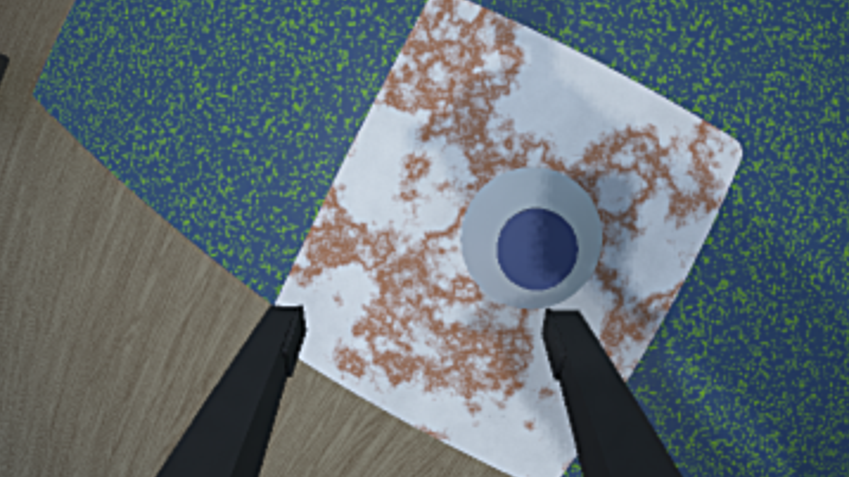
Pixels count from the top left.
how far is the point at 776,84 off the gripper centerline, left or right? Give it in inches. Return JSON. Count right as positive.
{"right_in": 10}
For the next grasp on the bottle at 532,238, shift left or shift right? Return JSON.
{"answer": "right"}
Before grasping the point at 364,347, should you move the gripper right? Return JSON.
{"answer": false}
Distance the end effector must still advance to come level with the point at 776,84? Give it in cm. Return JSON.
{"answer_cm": 22}
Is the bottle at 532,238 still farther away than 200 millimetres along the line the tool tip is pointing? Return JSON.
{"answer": false}
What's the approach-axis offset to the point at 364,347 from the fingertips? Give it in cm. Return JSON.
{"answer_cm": 19}
